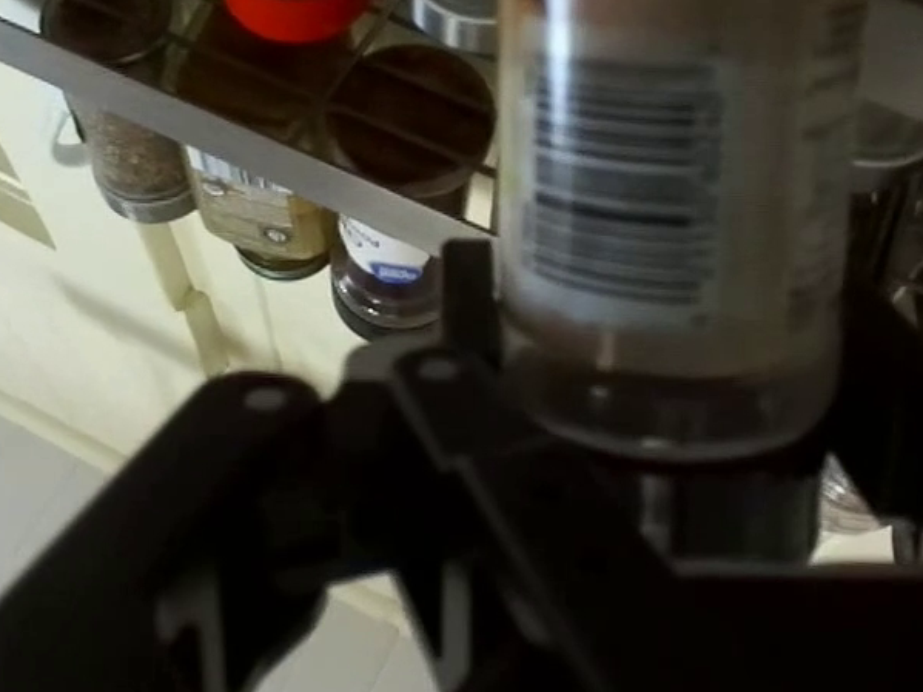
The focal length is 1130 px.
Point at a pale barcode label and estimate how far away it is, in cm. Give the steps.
Location: (626, 124)
Edge pixels: (619, 324), (627, 64)
Size in the image = √((627 − 619)² + (324 − 64)²) = 260 px
Actual size ≈ 2.8 cm
Depth = focal length × actual size / size in the image = 1130 × 2.8 / 260 = 12.2 cm
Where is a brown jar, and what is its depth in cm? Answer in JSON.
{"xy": [248, 77], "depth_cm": 33.3}
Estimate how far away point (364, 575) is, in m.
0.12
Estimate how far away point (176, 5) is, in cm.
34.9
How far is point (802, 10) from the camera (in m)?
0.11
